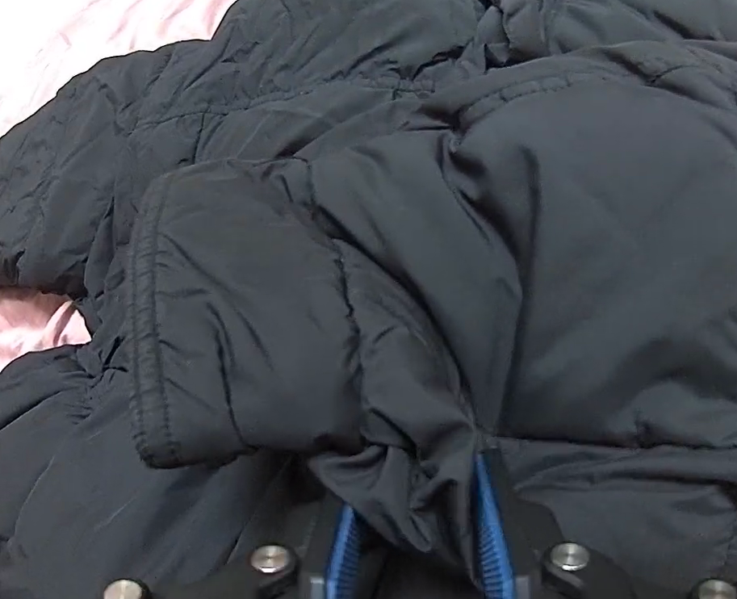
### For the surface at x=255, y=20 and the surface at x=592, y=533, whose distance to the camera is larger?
surface at x=255, y=20

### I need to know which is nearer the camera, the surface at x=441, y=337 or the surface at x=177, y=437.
surface at x=177, y=437

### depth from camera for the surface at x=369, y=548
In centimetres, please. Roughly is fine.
13

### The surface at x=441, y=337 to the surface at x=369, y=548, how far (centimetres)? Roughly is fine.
6

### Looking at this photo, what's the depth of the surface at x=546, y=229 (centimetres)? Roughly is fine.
12

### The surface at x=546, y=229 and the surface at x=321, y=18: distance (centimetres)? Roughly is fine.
22

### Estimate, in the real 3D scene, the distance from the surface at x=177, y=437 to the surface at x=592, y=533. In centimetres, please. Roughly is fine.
10

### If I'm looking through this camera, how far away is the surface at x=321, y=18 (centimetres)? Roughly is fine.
26

